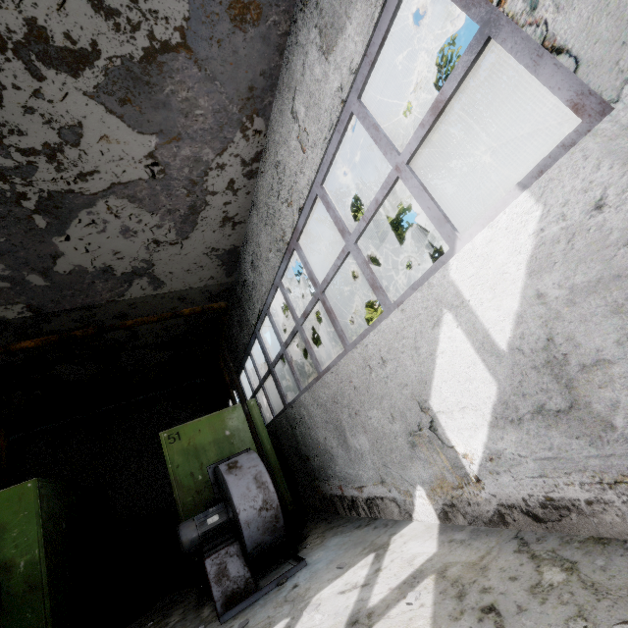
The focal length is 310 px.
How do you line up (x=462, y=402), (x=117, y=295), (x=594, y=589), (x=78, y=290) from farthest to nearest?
1. (x=117, y=295)
2. (x=78, y=290)
3. (x=462, y=402)
4. (x=594, y=589)

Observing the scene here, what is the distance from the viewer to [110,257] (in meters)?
7.00

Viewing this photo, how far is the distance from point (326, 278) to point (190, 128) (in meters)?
3.40

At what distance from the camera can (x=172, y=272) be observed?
8.30 m

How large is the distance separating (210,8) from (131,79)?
1.42m

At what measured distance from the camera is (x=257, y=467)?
5.33 metres

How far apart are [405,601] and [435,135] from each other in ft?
23.2

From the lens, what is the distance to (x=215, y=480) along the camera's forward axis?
6172 millimetres

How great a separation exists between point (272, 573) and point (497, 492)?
13.6ft

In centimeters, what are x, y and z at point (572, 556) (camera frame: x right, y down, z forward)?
(204, 192, 248)

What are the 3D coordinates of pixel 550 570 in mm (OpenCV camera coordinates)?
(1847, 2000, 2447)

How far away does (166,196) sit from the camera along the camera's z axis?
6.24 metres

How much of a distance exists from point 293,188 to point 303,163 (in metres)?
0.54

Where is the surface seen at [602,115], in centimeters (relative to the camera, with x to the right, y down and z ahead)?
(188, -129, 204)

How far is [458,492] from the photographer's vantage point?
12.3 feet

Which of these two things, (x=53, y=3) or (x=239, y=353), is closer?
(x=53, y=3)

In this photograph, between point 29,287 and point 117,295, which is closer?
point 29,287

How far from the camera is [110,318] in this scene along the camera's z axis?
8930 millimetres

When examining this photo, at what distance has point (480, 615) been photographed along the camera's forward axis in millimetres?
2340

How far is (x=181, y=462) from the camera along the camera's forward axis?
614cm

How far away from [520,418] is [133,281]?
27.7ft

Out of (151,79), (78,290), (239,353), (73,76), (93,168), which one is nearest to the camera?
(73,76)

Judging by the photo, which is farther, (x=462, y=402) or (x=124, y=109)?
(x=124, y=109)
